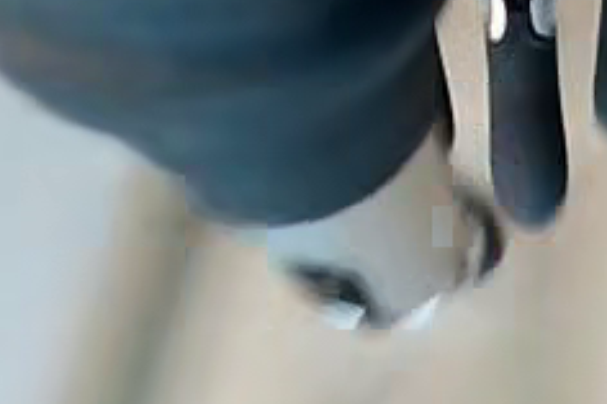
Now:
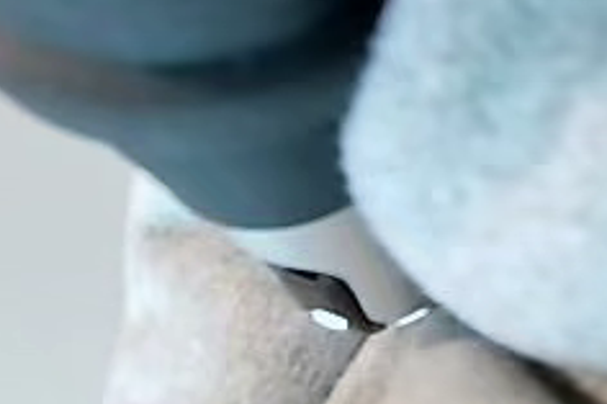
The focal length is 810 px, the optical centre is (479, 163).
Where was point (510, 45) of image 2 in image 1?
out of view
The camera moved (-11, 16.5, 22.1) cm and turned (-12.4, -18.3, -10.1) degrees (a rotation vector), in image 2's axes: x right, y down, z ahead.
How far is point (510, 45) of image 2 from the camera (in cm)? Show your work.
Same point in image 1: out of view, so can't triangulate
Estimated depth ≈ 6.2 cm
